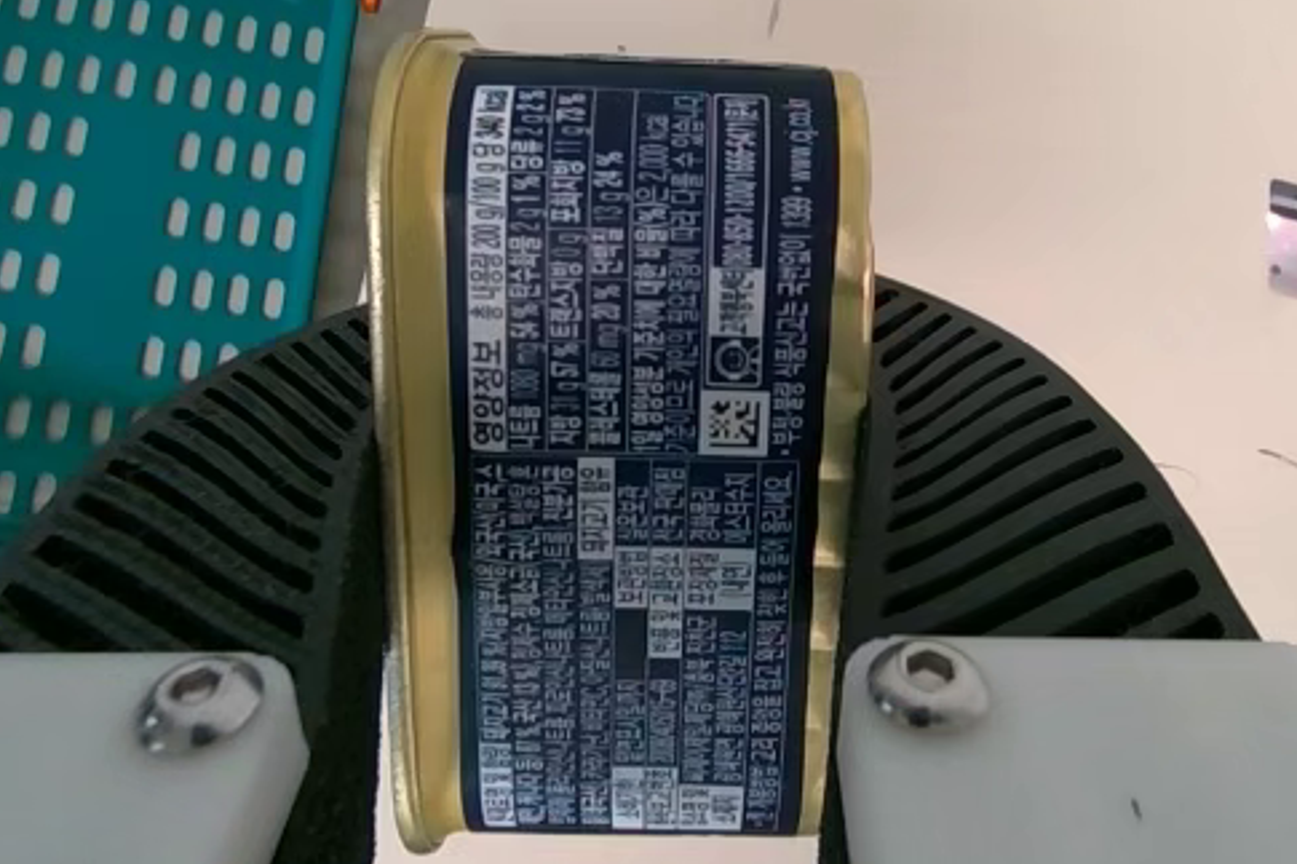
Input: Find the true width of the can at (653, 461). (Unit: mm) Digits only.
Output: 47
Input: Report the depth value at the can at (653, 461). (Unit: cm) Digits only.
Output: 10.4
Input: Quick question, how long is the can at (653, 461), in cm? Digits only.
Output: 8.2
